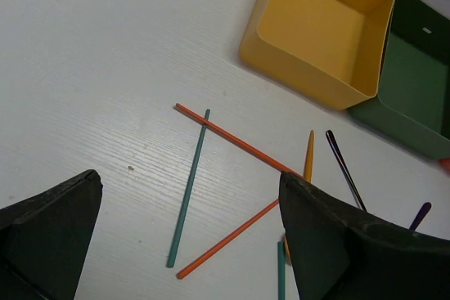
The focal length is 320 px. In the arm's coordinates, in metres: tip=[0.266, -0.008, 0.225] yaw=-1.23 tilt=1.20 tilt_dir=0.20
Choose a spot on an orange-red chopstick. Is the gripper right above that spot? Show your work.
Orange-red chopstick: at (198, 118)
Where the gripper would land: (129, 210)
Error right in the picture ≈ 0.073 m
Error up in the picture ≈ 0.111 m
Picture right, in the arm's axes = (cos(yaw), sin(yaw)) = (cos(-1.23), sin(-1.23)) = (0.334, -0.942)
Picture up, in the arm's axes = (-sin(yaw), cos(yaw)) = (0.942, 0.334)
Move = error right × picture right + error up × picture up = 0.073 × (0.334, -0.942) + 0.111 × (0.942, 0.334) = (0.129, -0.032) m
Target = tip + move = (0.266, -0.008) + (0.129, -0.032) = (0.395, -0.040) m
Distance to move = √(0.129² + (-0.032)²) = 0.133 m
Lined up (within 0.02 m)? 0.133 ≥ 0.02, so no
